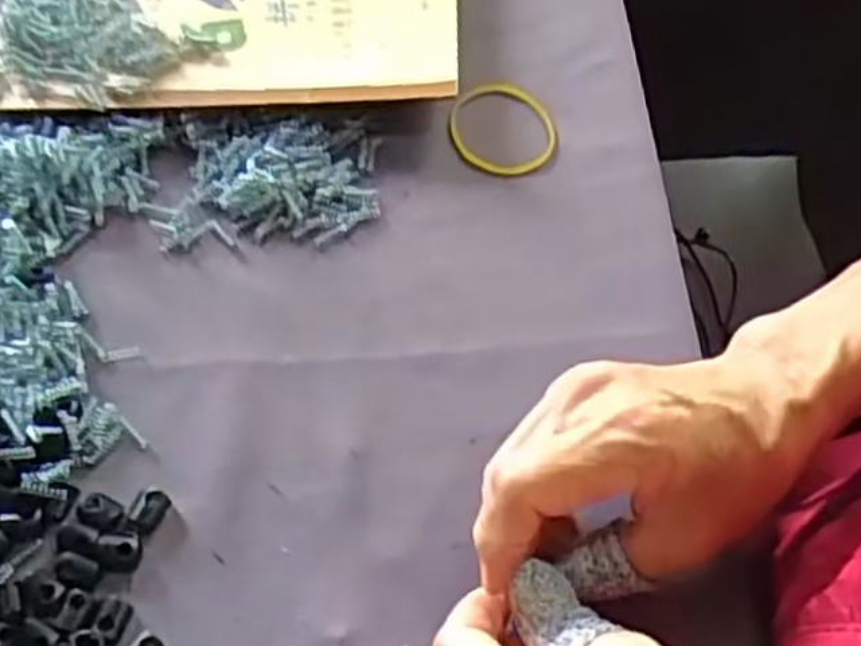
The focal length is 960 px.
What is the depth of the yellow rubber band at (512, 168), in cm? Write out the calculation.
Edges: (447, 130), (557, 130)
Real size ~ 4.7 cm
Size in pixels = 557 - 447 = 110 px
Distance = focal length * real size / size in pixels = 960 * 4.7 / 110 = 41.0 cm
